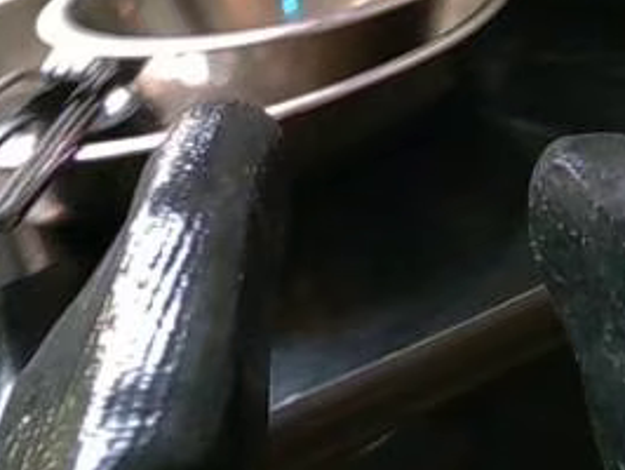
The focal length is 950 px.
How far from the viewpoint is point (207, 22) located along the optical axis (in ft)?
0.97

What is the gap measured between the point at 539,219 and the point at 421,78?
0.427 ft

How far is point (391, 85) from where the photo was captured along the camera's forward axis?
0.709 ft

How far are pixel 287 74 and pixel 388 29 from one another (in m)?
0.03

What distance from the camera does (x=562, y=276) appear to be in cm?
9.2

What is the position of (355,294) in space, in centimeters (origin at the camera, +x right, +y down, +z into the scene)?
(0.9, 1.2, 19.8)

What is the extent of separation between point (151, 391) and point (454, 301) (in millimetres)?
137

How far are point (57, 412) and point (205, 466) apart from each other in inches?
0.40

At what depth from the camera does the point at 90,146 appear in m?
0.20

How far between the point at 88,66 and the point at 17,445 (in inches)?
7.29

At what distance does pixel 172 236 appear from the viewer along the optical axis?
0.234ft

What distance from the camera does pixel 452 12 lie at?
0.23 meters

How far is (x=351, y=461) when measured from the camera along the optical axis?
0.19m

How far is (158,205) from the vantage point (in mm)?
75

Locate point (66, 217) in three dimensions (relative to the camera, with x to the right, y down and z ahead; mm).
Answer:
(-60, -5, 230)

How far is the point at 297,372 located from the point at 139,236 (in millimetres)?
114

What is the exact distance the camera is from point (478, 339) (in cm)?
18.7

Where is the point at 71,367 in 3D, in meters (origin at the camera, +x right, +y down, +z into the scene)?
(-0.016, 0.009, 0.063)
